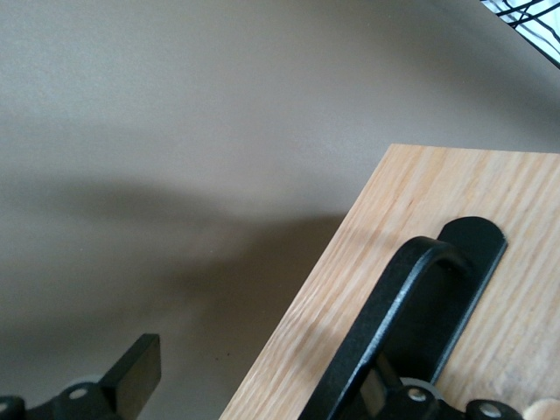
Straight-line distance, the surface at (352,21) to the handle located at (394,316) in millimeters? Roughly is fine.

The straight-line distance between the surface at (352,21) and the handle located at (394,316) is 364 mm.

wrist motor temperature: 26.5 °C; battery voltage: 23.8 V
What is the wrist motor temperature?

The wrist motor temperature is 26.5 °C.

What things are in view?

wooden board, black handle, black gripper parts, grey surface, dark wires or bars in the corner

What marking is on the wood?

light and dark grain stripes

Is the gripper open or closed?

The gripper is open.

